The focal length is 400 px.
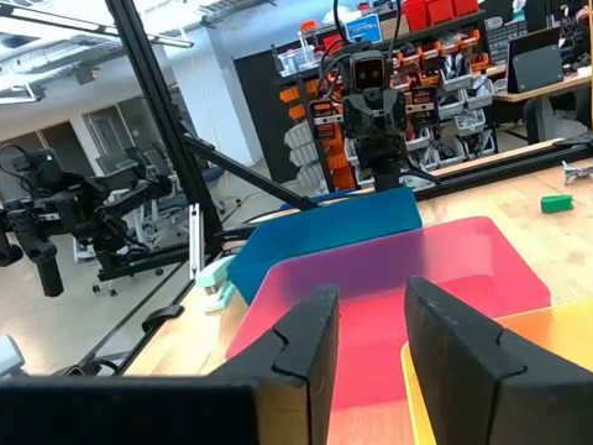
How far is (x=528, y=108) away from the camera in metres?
2.302

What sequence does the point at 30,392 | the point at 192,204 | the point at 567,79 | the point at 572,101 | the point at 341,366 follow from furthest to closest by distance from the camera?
the point at 572,101 → the point at 567,79 → the point at 192,204 → the point at 341,366 → the point at 30,392

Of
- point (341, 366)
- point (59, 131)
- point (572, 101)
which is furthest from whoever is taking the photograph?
point (59, 131)

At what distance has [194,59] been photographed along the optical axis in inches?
189.57

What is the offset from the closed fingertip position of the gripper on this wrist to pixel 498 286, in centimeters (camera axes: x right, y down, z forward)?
(18.4, 4.5, 28.0)

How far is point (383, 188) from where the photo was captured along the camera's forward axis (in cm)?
71.9

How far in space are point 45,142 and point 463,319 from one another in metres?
5.440

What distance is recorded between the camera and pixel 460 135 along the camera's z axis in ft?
7.226

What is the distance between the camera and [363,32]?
6.876 ft

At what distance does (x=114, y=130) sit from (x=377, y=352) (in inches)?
197.27

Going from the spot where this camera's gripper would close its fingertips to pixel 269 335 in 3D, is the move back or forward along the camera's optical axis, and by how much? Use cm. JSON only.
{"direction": "back", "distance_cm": 3.5}

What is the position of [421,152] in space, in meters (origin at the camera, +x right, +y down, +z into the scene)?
(0.738, -0.409, 2.296)

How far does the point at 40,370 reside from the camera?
2.495m

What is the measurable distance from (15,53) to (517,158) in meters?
4.940

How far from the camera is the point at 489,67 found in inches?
83.14

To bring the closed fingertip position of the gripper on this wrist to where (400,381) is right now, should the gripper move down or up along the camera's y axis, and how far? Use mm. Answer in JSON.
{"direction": "down", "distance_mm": 101}

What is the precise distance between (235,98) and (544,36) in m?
3.590

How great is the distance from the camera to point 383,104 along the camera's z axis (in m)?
0.567

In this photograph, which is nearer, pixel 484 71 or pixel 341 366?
pixel 341 366

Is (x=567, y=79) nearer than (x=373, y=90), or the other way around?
(x=373, y=90)

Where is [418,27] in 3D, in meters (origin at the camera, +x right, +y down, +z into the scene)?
(0.650, -1.037, 2.080)

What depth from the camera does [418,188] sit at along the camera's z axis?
728mm

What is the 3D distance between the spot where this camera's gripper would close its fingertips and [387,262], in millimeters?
354

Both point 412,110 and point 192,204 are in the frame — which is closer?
point 192,204

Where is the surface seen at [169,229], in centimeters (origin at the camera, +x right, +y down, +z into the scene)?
(-118.2, 6.5, 388.6)

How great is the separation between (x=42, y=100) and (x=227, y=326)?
16.778 ft

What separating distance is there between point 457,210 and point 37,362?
9.436 feet
